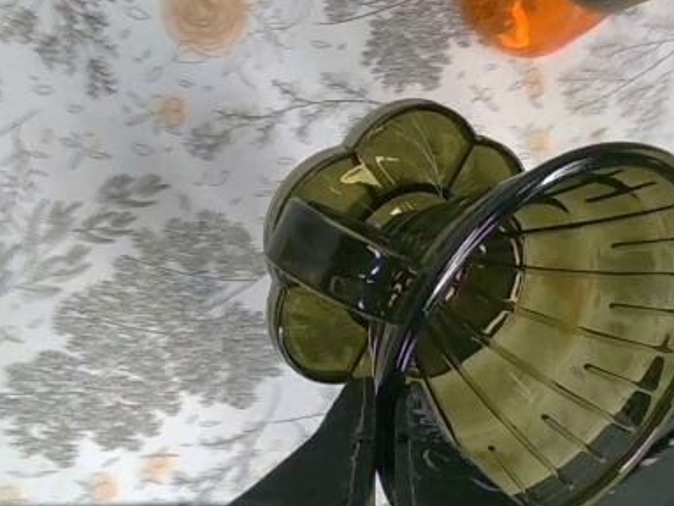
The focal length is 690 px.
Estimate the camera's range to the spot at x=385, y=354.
13.0 centimeters
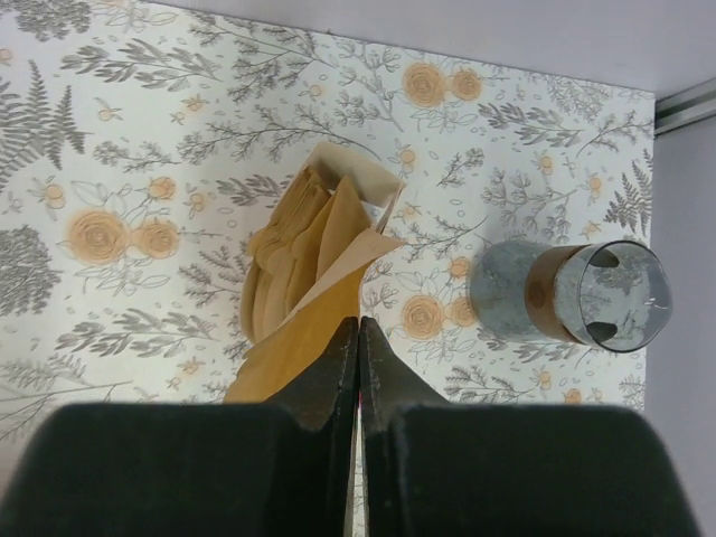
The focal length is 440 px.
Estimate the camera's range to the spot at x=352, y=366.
10.0 centimeters
